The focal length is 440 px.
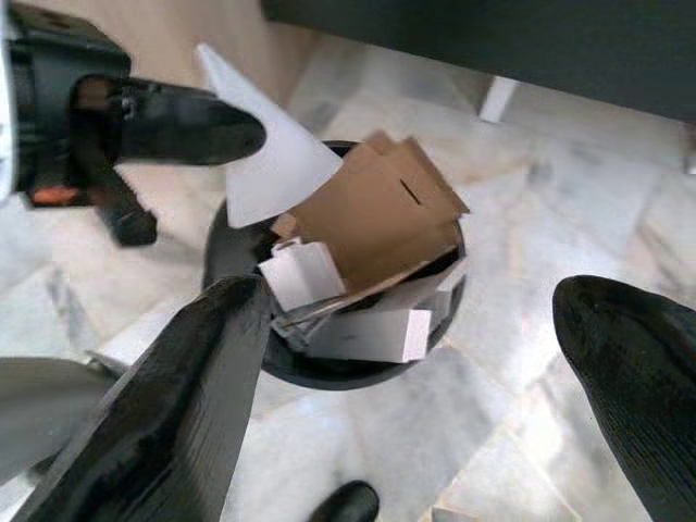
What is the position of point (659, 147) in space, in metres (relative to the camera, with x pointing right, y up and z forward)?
(0.616, 0.203, 0.857)

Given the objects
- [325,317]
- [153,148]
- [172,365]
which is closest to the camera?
[172,365]

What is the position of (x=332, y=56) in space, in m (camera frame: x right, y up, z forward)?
(-0.029, 0.410, 0.922)

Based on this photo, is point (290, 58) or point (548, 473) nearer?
point (548, 473)

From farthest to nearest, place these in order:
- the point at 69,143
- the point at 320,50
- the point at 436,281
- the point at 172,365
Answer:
1. the point at 320,50
2. the point at 436,281
3. the point at 69,143
4. the point at 172,365

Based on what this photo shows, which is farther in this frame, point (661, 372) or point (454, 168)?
point (454, 168)

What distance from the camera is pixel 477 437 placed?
68.1 centimetres

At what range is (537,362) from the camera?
0.715 meters

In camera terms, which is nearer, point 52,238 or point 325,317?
point 325,317

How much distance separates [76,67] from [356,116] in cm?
78.2

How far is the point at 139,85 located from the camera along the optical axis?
0.160 metres

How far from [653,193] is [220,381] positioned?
3.201ft

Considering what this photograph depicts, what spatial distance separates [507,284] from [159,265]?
0.617 m

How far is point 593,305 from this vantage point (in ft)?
0.275

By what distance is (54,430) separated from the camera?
29.2cm

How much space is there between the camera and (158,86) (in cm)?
16.8

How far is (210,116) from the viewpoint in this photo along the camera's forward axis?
189mm

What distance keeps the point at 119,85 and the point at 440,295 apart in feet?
1.161

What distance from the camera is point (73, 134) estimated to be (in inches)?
5.72

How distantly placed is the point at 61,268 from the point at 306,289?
18.93 inches

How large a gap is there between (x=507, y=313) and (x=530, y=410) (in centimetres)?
15.7

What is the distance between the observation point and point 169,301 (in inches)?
30.12

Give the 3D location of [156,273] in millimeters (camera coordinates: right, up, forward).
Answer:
(-339, -40, 781)
